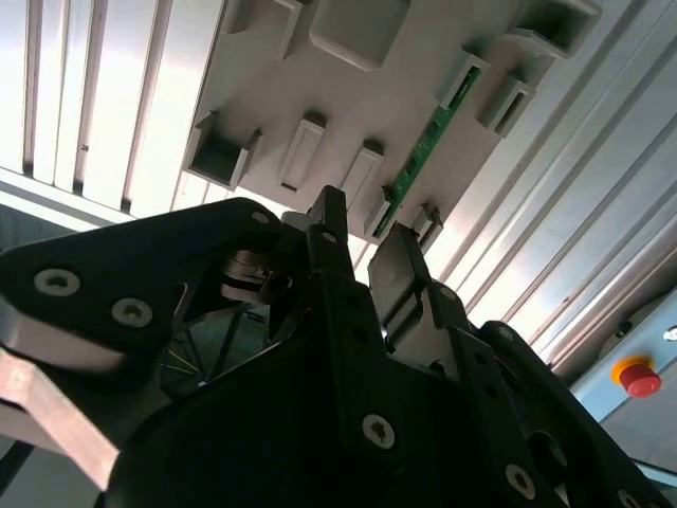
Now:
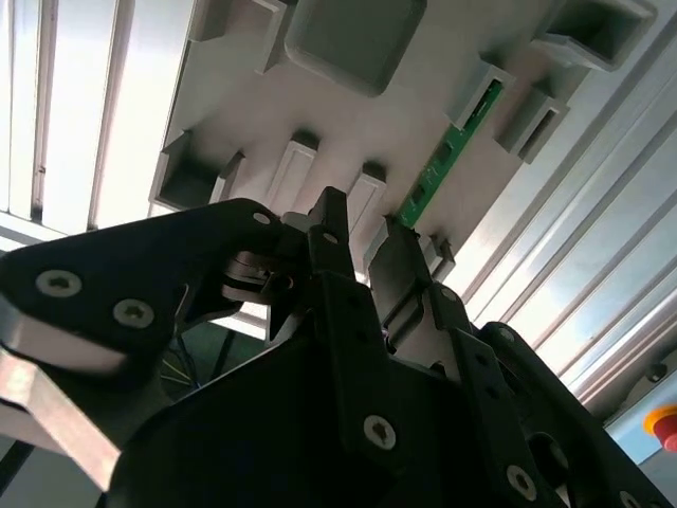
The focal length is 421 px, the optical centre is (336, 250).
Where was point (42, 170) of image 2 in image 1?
[84, 148]
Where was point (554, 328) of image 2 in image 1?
[533, 291]
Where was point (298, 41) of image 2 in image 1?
[320, 30]
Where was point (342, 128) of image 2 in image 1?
[346, 109]
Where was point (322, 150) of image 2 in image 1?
[329, 128]
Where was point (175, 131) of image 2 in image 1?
[203, 112]
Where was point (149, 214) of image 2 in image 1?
[179, 183]
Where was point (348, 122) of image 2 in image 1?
[351, 104]
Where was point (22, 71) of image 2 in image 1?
[74, 60]
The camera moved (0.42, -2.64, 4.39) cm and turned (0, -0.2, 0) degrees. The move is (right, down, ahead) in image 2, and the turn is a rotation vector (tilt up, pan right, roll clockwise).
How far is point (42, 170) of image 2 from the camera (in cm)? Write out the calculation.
In image 1: (84, 148)
Lens distortion: small
Without the rotation = (84, 148) rotated by (0, 0.2, 0) degrees = (86, 148)
Parallax in x = 86 - 42 = 44 px
Pixels from centre = 86 - 336 = -250 px
Depth = (focal length * move right - pixels from centre * move ahead) / parallax = (421 * 0.42 - (-250) * 4.39) / 44 = (176.82 - (-1097.5)) / 44 = 1274.32 / 44 = 29.0 cm
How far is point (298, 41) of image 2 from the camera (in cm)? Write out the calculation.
In image 1: (320, 30)
Lens distortion: small
Without the rotation = (320, 30) rotated by (0, 0.2, 0) degrees = (321, 30)
Parallax in x = 321 - 298 = 23 px
Pixels from centre = 321 - 336 = -15 px
Depth = (focal length * move right - pixels from centre * move ahead) / parallax = (421 * 0.42 - (-15) * 4.39) / 23 = (176.82 - (-65.85)) / 23 = 242.67 / 23 = 10.6 cm
